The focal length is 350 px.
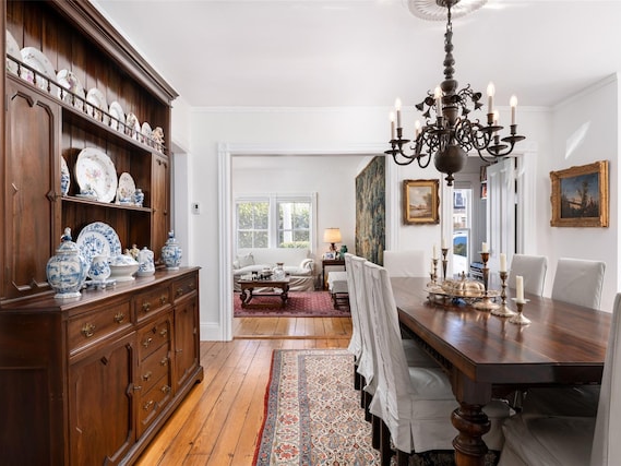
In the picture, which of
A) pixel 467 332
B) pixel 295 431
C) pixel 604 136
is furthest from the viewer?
pixel 604 136

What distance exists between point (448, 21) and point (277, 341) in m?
3.25

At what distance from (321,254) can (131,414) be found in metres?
6.10

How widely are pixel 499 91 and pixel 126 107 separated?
3408 millimetres

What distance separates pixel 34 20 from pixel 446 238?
388 centimetres

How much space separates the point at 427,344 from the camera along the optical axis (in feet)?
5.32

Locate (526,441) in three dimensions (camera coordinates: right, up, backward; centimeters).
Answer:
(75, -72, -123)

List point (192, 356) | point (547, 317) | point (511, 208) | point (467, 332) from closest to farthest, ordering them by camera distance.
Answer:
1. point (467, 332)
2. point (547, 317)
3. point (192, 356)
4. point (511, 208)

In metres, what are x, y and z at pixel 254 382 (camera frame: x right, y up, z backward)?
(-0.45, -1.20, -2.82)

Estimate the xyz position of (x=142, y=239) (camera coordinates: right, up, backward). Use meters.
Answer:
(-1.21, -0.05, -2.52)

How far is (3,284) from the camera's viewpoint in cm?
127

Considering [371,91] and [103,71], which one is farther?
[371,91]

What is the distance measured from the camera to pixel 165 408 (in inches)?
86.0

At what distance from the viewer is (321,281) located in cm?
747

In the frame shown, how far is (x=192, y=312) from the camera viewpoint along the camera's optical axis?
8.97 ft

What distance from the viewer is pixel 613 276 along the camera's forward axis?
127 inches

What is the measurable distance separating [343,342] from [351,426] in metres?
1.64

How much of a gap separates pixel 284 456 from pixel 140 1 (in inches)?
107

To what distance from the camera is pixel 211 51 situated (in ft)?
8.67

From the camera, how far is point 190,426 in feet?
7.15

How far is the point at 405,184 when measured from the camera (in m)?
4.03

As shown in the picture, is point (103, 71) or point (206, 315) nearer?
point (103, 71)

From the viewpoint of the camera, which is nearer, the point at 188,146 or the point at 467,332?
the point at 467,332
